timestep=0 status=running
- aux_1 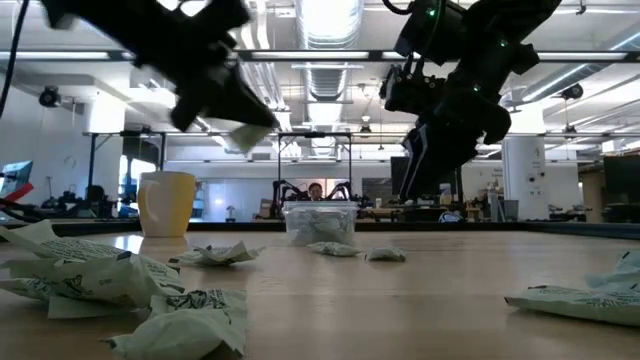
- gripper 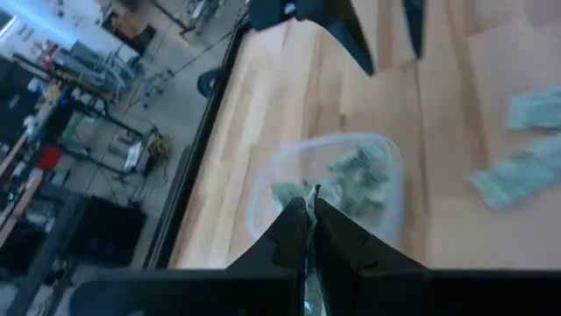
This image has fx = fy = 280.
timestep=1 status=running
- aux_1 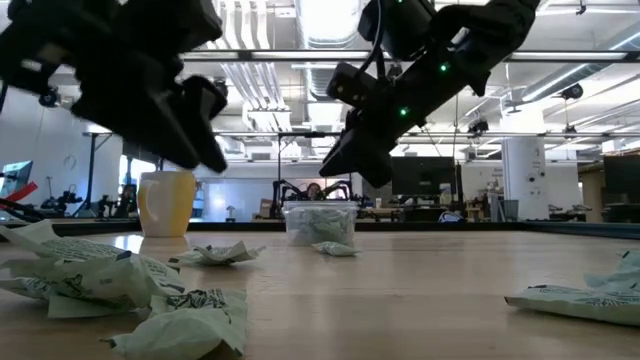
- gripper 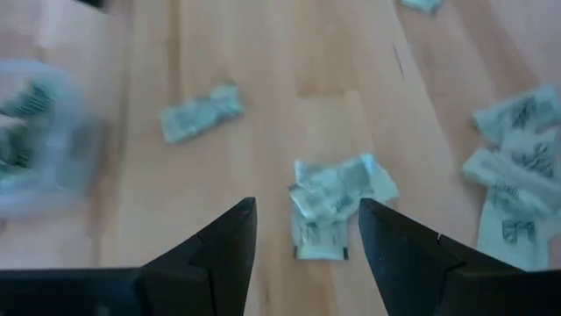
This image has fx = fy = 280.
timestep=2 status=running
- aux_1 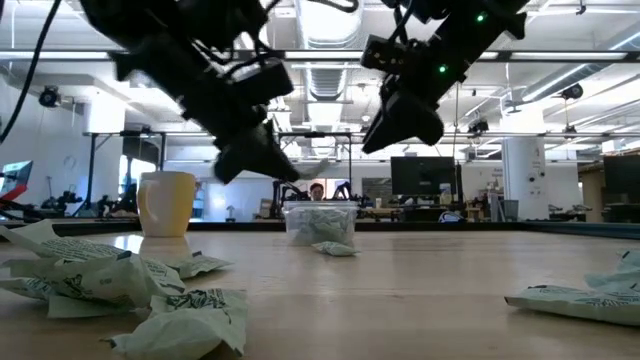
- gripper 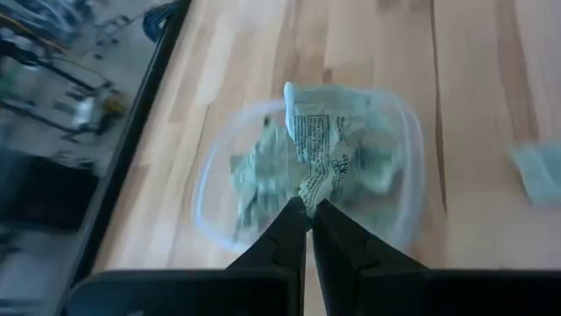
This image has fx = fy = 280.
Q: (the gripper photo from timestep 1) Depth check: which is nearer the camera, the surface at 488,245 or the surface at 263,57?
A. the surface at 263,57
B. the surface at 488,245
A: B
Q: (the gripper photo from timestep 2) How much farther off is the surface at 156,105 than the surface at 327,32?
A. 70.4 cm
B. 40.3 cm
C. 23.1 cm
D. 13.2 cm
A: D
